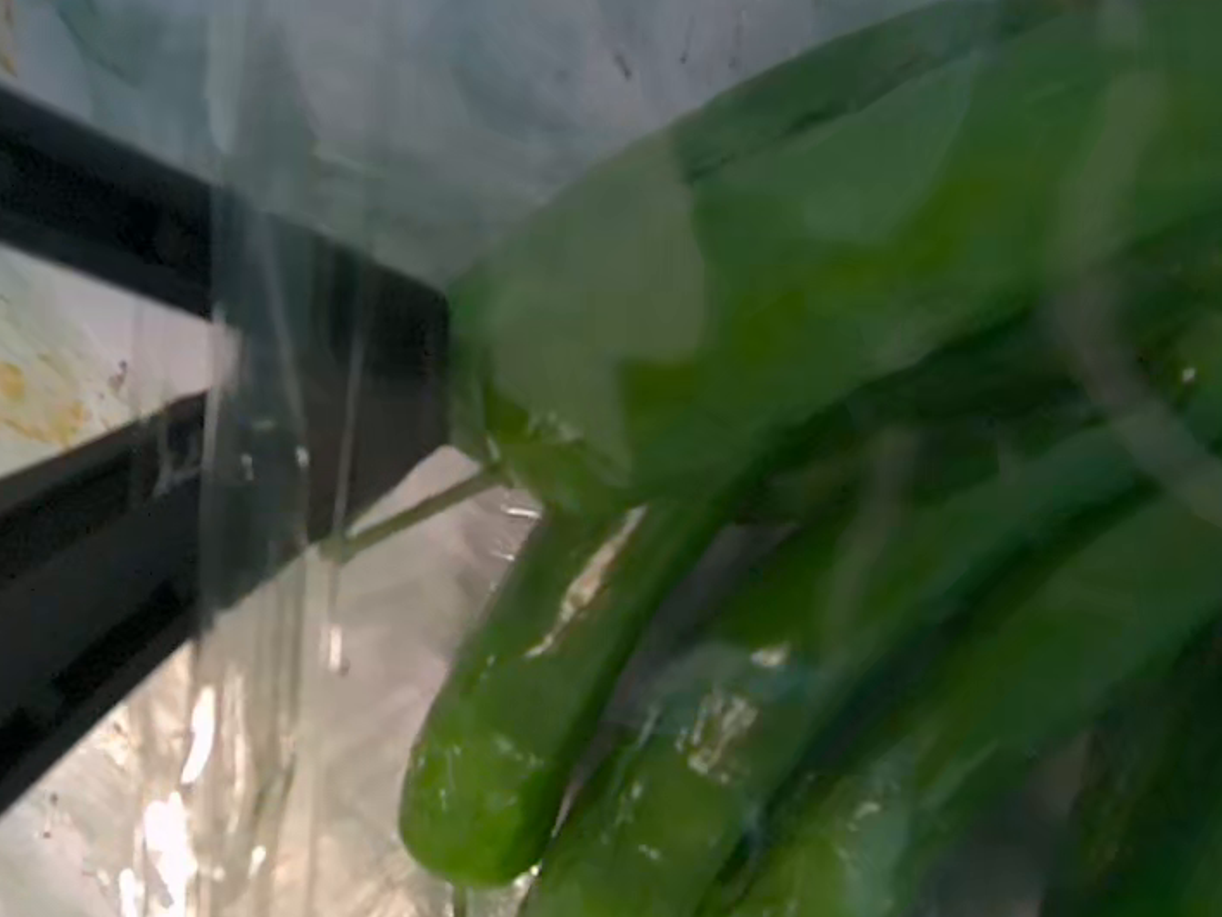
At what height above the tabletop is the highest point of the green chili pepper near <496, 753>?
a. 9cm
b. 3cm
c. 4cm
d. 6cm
b
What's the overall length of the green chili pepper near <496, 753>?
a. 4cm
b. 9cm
a
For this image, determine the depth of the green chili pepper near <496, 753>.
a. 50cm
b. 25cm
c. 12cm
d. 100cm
c
